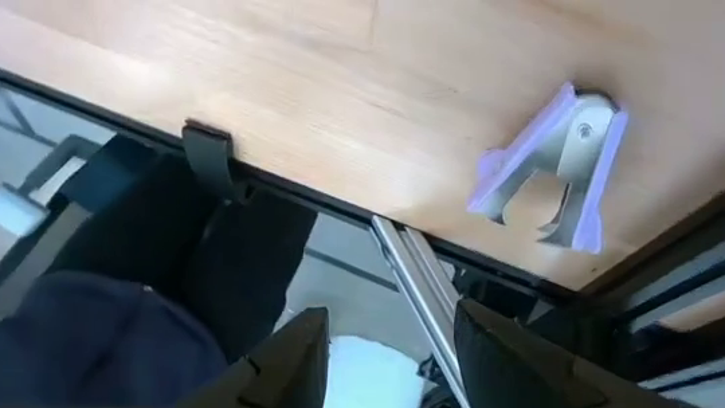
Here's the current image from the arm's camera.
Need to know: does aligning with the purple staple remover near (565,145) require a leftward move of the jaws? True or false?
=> False
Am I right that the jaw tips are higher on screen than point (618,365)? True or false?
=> True
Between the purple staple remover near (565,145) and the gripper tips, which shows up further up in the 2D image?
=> The purple staple remover near (565,145)
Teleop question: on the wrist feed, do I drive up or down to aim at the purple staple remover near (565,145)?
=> Up
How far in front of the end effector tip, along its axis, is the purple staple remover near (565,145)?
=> Approximately 5.5 centimetres
